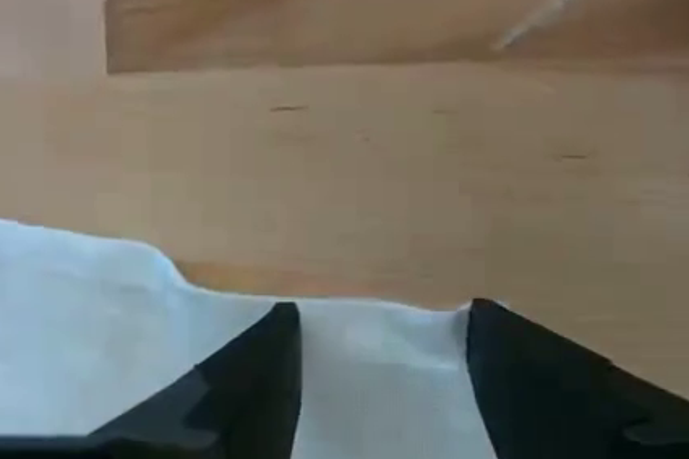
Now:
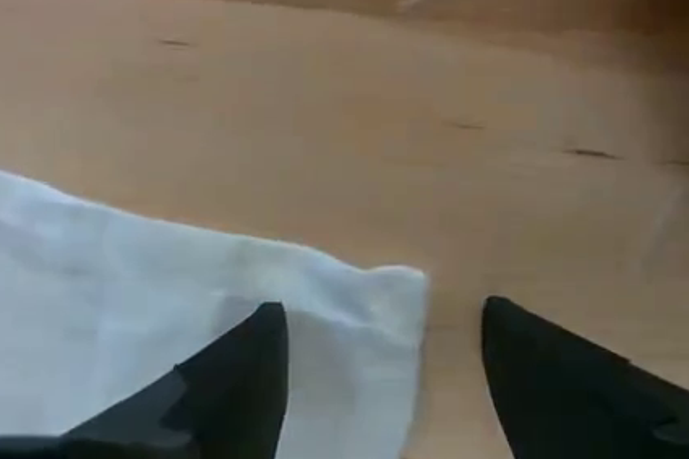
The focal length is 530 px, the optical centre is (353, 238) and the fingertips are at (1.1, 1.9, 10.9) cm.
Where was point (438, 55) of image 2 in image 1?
[537, 90]
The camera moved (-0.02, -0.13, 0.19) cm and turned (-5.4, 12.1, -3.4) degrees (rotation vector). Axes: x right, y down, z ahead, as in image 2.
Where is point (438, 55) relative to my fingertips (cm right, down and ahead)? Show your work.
Match in image 1: (537, 90)
Lens distortion: small
Corrected for the turn = (537, 90) rotated by (5.4, -12.1, 3.4) degrees = (432, 51)
Parallax in x = 432 - 438 = -6 px, too small to triangulate
Depth: about 9.6 cm
Right of the camera = (x - centre x) * depth / focal length = (438 - 353) * 9.6 / 530 = 1.5 cm
Down from the camera = (y - centre y) * depth / focal length = (55 - 238) * 9.6 / 530 = -3.3 cm
From the fingertips = (right, down, depth) - fingertips = (1.5, -3.3, 9.6) - (1.1, 1.9, 10.9) = (0.4, -5.2, -1.3) cm
Between the fingers? no
